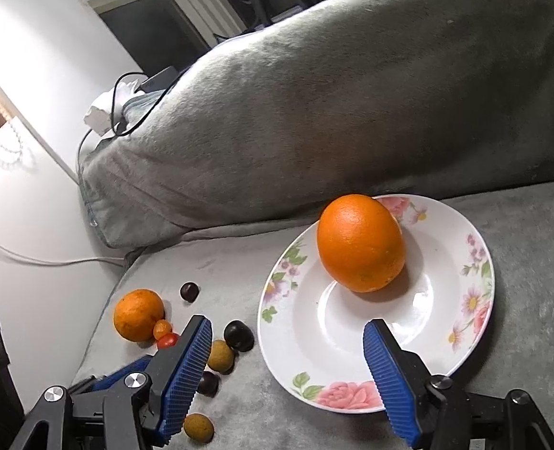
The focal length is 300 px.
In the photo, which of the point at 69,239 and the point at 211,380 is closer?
the point at 211,380

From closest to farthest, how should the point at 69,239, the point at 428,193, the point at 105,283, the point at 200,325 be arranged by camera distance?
the point at 200,325, the point at 428,193, the point at 69,239, the point at 105,283

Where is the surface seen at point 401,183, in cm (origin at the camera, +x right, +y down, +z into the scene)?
(11.4, -4.0, 25.3)

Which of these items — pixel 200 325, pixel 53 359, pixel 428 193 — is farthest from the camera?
pixel 53 359

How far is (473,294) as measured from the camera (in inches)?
5.96

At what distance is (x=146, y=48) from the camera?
2.393 ft

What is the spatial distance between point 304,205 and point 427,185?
0.130 m

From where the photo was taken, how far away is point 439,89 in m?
0.176

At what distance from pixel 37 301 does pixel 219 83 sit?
46.1 cm

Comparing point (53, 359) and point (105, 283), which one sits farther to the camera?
point (105, 283)

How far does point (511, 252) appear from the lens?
17.1 centimetres

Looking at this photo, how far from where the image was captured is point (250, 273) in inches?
12.58

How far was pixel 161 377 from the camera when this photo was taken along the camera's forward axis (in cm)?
7.4

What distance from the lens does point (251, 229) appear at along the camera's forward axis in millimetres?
376

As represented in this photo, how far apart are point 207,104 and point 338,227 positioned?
0.161 m

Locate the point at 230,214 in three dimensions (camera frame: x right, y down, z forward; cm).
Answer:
(-5.9, -1.3, 37.4)

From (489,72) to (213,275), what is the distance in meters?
0.353

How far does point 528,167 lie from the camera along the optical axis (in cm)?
18.3

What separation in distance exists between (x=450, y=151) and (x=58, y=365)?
630 mm

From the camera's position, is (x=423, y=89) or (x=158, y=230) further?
(x=158, y=230)

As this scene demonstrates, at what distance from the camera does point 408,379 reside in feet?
0.222

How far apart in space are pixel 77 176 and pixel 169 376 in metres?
0.537

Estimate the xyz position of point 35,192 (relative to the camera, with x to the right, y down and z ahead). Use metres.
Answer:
(-0.434, -0.069, 0.395)
